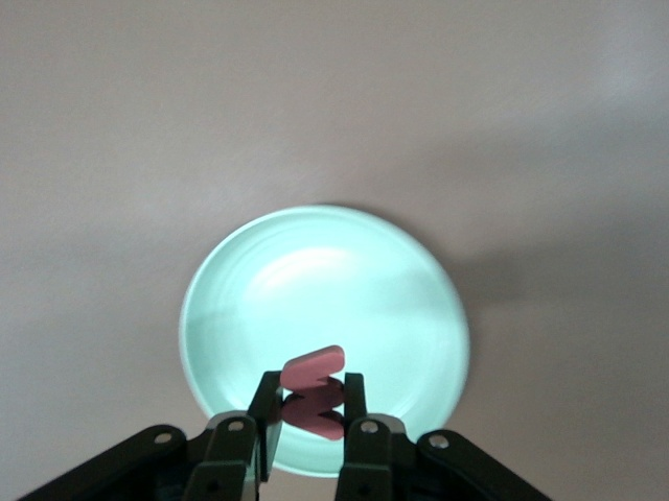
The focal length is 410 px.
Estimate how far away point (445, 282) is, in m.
0.259
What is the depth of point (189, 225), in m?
0.304
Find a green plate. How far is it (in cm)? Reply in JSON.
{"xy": [307, 279], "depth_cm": 29.5}
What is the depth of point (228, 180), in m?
0.294
